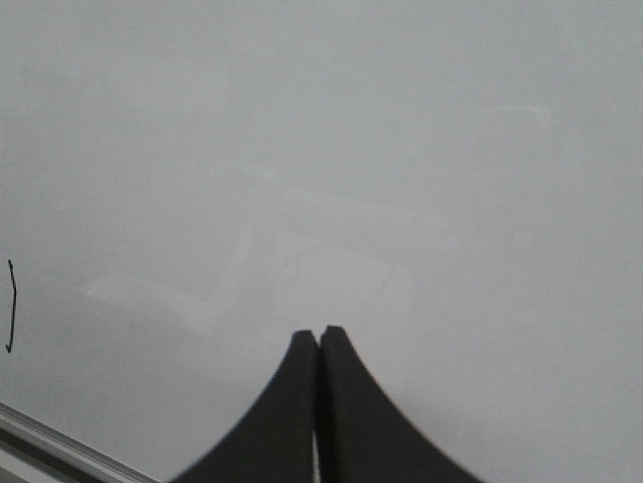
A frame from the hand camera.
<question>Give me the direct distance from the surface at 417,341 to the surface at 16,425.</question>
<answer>About 12.4 inches</answer>
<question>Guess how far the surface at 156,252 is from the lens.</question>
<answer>About 12.2 inches</answer>
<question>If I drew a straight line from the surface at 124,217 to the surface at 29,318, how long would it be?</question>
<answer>About 4.7 inches</answer>
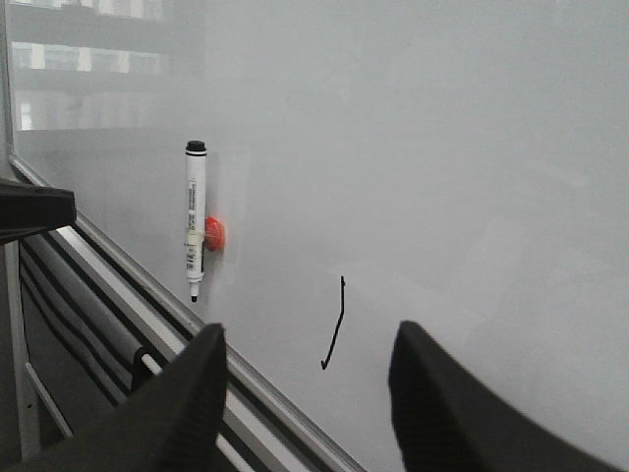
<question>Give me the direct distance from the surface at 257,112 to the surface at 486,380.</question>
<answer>About 8.7 inches</answer>
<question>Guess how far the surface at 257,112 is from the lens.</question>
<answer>About 13.2 inches</answer>
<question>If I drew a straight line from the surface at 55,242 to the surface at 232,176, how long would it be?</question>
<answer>About 15.7 inches</answer>
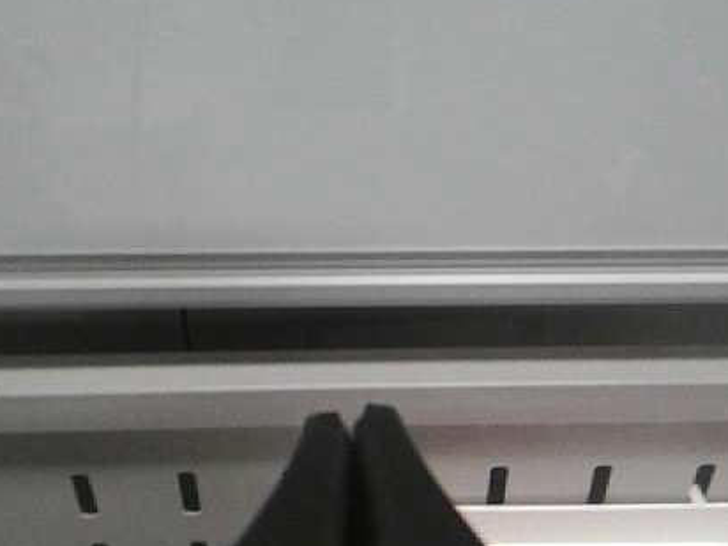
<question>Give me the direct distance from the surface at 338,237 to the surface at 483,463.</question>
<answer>About 4.8 inches</answer>
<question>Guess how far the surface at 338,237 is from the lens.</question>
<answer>About 11.5 inches</answer>
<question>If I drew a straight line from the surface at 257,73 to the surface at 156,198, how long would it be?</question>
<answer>About 2.1 inches</answer>
